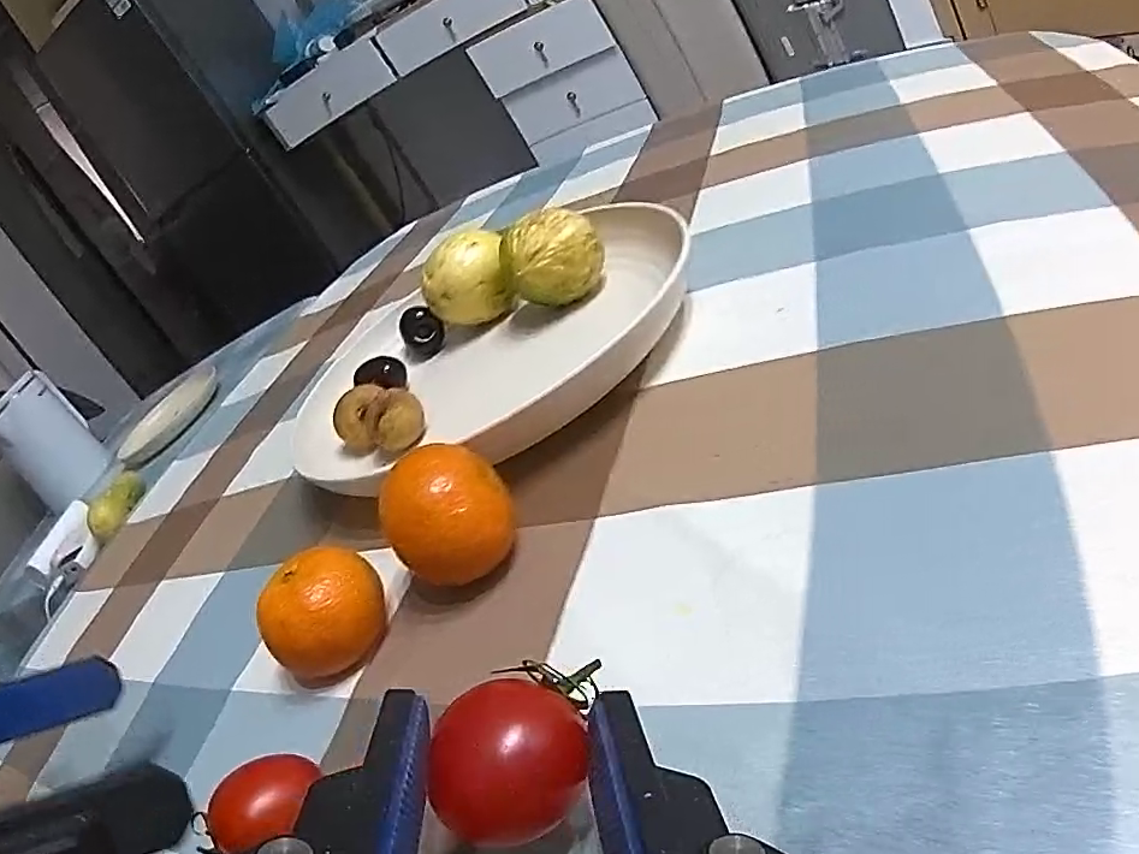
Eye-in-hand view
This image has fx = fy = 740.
Input: Is the orange seen at <446, 515> too wide to fit in a gripper that opens to 2 cm?
A. No
B. Yes
Output: B.
Input: Compared with the red tomato seen at <506, 748>, is the orange seen at <446, 515> farther from the camera or closer to it?
A. closer
B. farther
Output: B.
Input: Relative to the orange seen at <446, 515>, is the red tomato seen at <506, 748> up or down in the image?
A. down
B. up
Output: A.
